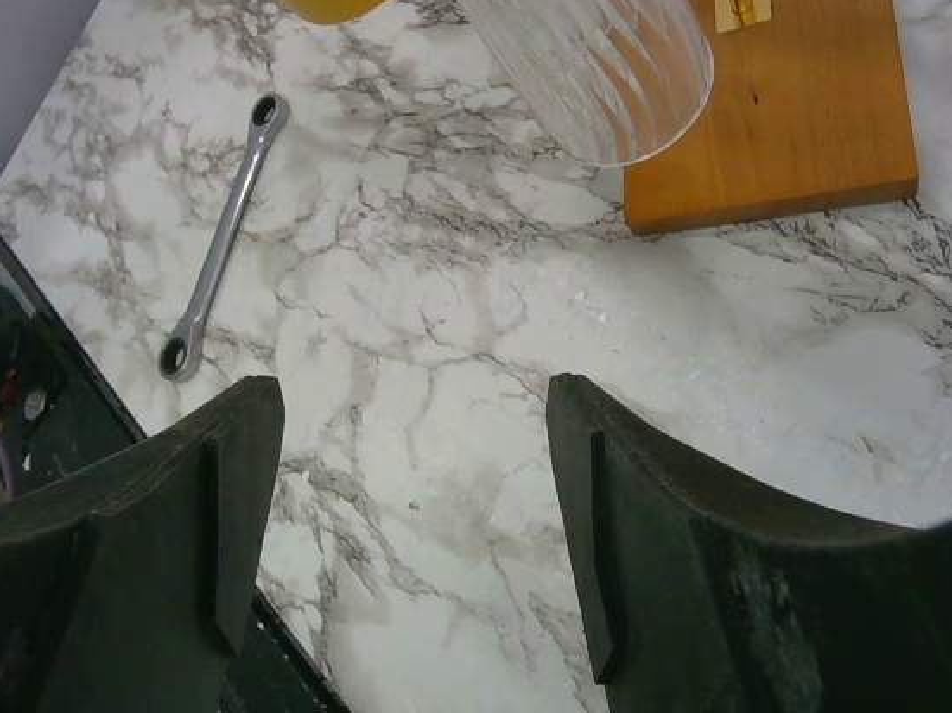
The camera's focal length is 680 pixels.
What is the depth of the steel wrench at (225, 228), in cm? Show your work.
True size ~ 23.2 cm
Endpoints: (171, 380), (274, 94)
Apparent size = sqrt((274 - 171)**2 + (380 - 94)**2) = 304 px
Distance from the camera = focal length * true size / apparent size = 680 * 23.2 / 304 = 51.9 cm
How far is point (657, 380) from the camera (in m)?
0.321
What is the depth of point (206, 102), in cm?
59.1
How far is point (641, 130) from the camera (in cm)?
19.8
